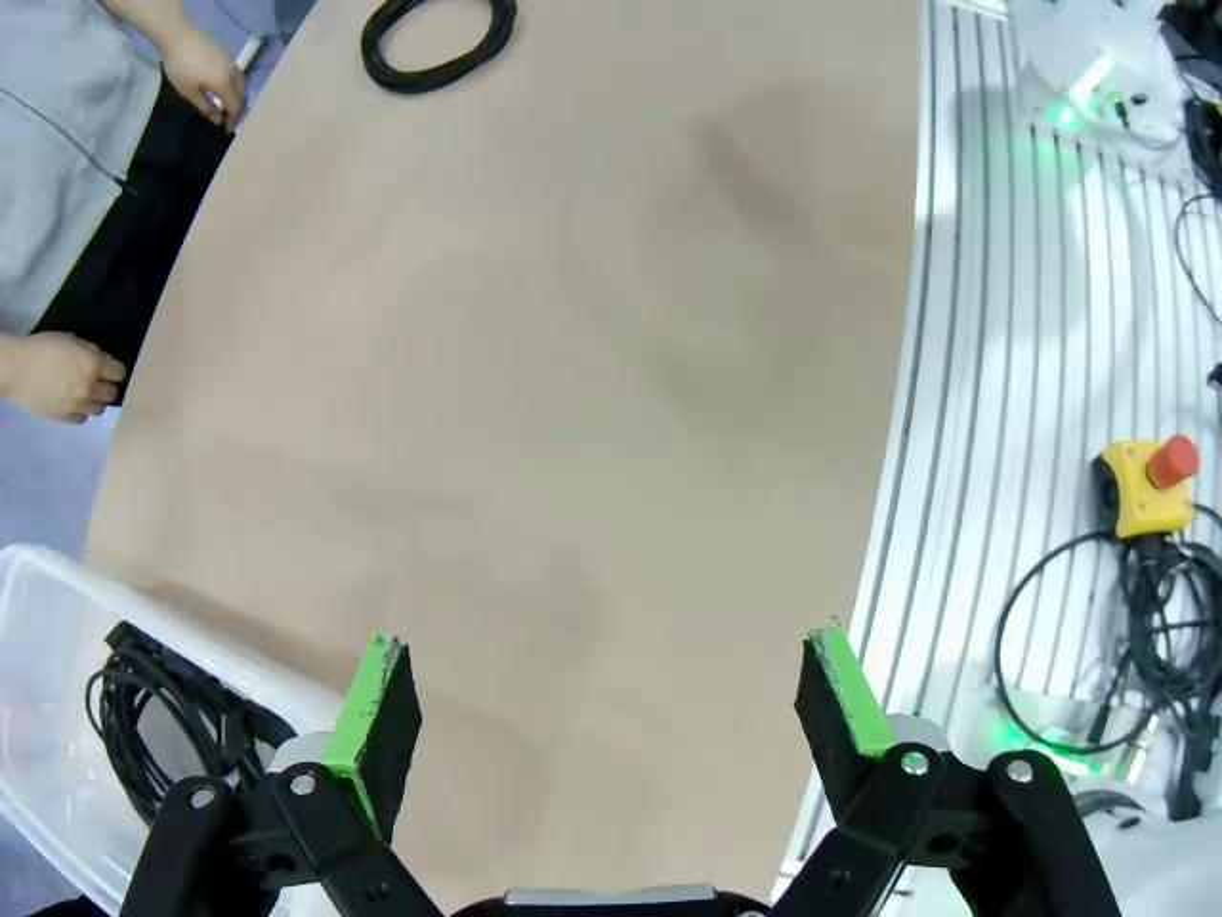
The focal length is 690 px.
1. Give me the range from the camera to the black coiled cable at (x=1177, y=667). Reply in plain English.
The black coiled cable at (x=1177, y=667) appears at a camera distance of 46.2 cm.
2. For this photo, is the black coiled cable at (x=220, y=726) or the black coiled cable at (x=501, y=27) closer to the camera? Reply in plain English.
Of the black coiled cable at (x=220, y=726) and the black coiled cable at (x=501, y=27), the lower depth value goes to the black coiled cable at (x=220, y=726).
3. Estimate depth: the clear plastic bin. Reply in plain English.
The distance between the lens and the clear plastic bin is 38.3 cm.
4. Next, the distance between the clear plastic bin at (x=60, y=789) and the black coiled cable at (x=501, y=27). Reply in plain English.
Going straight from the clear plastic bin at (x=60, y=789) to the black coiled cable at (x=501, y=27) covers 73.5 cm.
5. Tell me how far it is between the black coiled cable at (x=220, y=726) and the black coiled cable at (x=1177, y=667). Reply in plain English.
A string stretched from the black coiled cable at (x=220, y=726) to the black coiled cable at (x=1177, y=667) would measure 77.1 cm.
